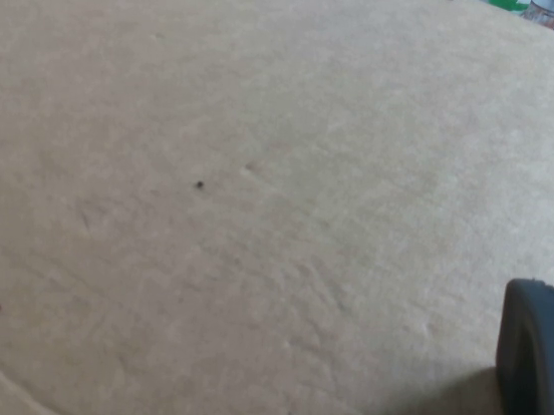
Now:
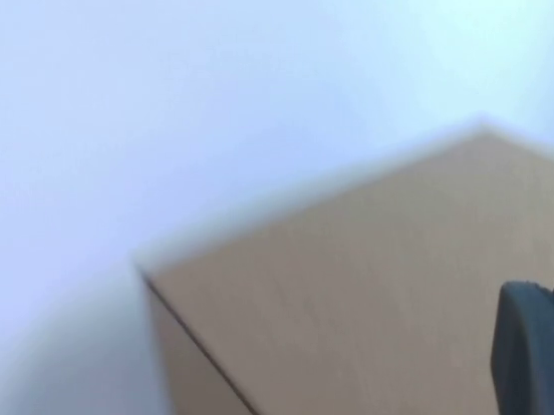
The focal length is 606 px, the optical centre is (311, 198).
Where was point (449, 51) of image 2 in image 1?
out of view
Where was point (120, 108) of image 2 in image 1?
out of view
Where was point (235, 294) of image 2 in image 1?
out of view
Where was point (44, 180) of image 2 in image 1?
out of view
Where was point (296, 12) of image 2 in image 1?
out of view
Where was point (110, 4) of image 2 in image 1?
out of view
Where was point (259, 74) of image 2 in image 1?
out of view
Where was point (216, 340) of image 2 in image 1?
out of view
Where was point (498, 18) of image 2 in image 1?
out of view
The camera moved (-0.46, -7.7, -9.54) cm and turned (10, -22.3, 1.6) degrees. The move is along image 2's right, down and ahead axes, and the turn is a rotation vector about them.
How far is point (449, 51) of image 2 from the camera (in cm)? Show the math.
Match in image 1: out of view, so can't triangulate
Depth by eye ~ 49.7 cm
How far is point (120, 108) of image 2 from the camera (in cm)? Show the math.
Match in image 1: out of view, so can't triangulate
Depth by eye ~ 33.3 cm
